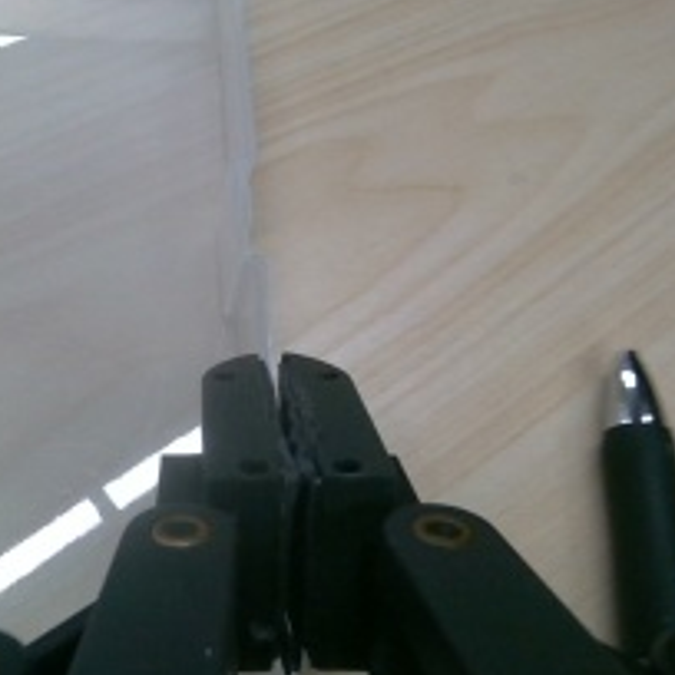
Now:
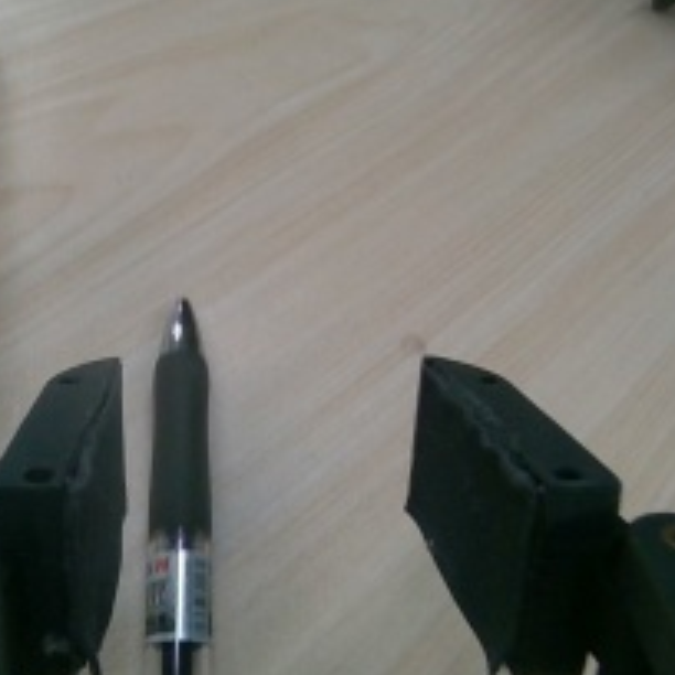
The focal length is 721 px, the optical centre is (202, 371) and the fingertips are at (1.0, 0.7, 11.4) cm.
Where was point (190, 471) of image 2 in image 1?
out of view
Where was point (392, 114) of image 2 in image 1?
out of view
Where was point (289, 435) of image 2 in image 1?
out of view
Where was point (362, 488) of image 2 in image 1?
out of view
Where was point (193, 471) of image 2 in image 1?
out of view
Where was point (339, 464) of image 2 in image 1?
out of view
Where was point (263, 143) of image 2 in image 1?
[672, 145]
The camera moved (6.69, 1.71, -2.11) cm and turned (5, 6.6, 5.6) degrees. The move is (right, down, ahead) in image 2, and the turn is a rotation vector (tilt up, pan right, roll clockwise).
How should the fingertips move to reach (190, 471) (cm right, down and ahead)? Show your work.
Match in image 1: out of view, so can't triangulate
Depth ≈ 13.7 cm
Right of the camera = (x - centre x) * depth / focal length = (190 - 202) * 13.7 / 721 = -0.2 cm
Down from the camera = (y - centre y) * depth / focal length = (471 - 371) * 13.7 / 721 = 1.9 cm
Offset = (right, down, depth) - fingertips = (-0.2, 1.9, 13.7) - (1.0, 0.7, 11.4) = (-1.2, 1.2, 2.3) cm
Would closing now pinch that exact spot? no
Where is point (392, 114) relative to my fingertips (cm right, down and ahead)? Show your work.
Match in image 1: out of view, so can't triangulate
Depth ≈ 21.8 cm
Right of the camera = (x - centre x) * depth / focal length = (392 - 202) * 21.8 / 721 = 5.7 cm
Down from the camera = (y - centre y) * depth / focal length = (114 - 371) * 21.8 / 721 = -7.8 cm
Offset = (right, down, depth) - fingertips = (5.7, -7.8, 21.8) - (1.0, 0.7, 11.4) = (4.7, -8.5, 10.4) cm
Would closing now pinch that exact spot? no
